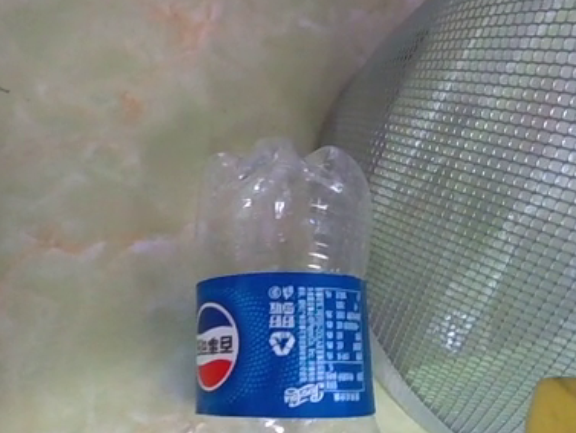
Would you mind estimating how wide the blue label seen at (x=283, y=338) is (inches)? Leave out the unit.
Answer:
2.1
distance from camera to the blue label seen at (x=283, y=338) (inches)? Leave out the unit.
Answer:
6.8
